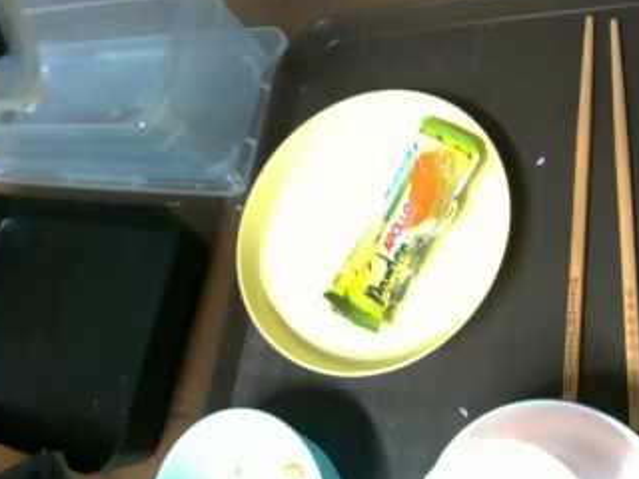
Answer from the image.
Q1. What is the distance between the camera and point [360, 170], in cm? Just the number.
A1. 43.5

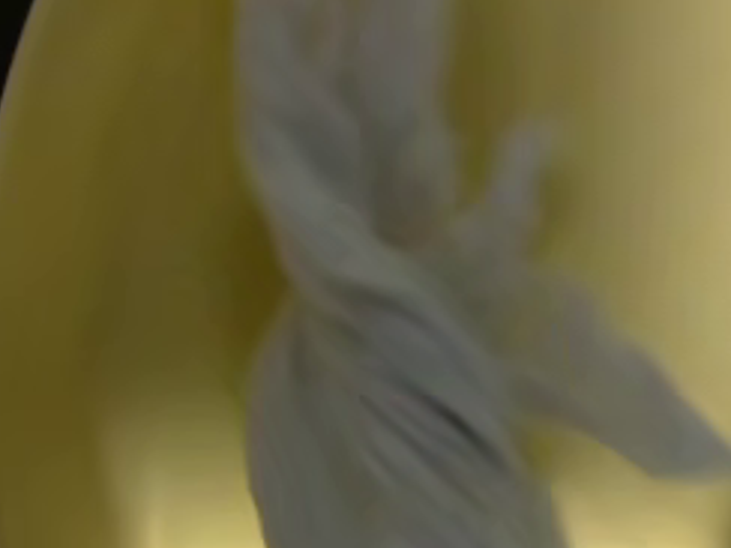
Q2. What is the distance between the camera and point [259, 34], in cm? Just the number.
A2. 9.8

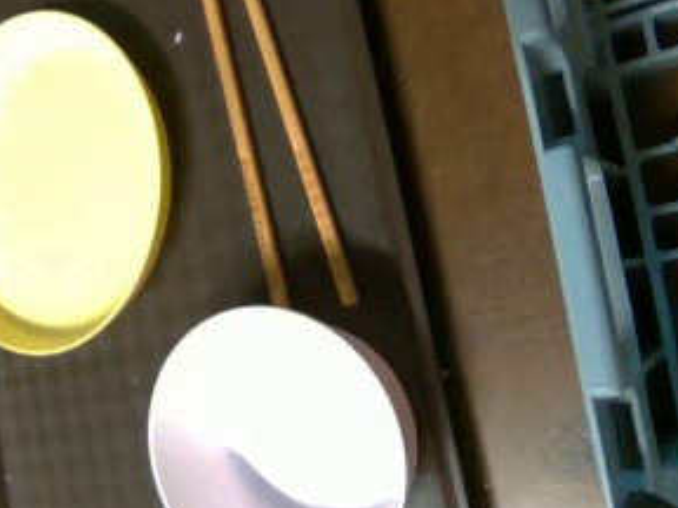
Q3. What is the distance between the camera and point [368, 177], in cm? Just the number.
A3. 33.4

